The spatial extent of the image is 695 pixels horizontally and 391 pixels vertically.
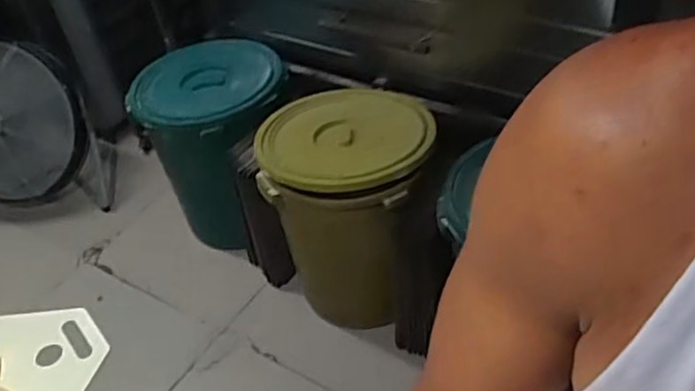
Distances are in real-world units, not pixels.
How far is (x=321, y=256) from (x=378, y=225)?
0.730 feet

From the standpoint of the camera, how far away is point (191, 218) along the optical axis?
84.39 inches

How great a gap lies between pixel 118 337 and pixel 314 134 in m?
0.830

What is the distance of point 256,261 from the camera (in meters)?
2.053

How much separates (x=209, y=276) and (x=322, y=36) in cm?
81.1

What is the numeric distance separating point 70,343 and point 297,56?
1312 millimetres

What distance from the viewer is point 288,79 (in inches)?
75.85

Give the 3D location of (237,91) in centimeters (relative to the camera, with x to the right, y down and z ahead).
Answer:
(-31.8, -30.0, 190.6)

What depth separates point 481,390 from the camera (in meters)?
0.356

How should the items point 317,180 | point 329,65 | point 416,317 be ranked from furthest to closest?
point 329,65, point 416,317, point 317,180

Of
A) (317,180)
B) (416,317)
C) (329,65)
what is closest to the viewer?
(317,180)

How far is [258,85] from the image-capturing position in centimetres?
191.8

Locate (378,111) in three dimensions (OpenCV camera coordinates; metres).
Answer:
(0.080, -0.213, 1.678)

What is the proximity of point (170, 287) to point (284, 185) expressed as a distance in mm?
714

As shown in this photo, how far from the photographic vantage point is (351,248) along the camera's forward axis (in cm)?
159.3

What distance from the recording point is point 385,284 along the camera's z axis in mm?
1652

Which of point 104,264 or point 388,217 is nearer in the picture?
point 388,217

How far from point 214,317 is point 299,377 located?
339 millimetres

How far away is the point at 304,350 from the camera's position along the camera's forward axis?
5.980 ft

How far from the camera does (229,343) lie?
1.859 metres

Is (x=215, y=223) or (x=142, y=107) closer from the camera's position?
(x=142, y=107)

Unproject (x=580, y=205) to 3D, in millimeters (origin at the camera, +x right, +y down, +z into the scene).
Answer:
(89, 4, 252)

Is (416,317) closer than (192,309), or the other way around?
(416,317)
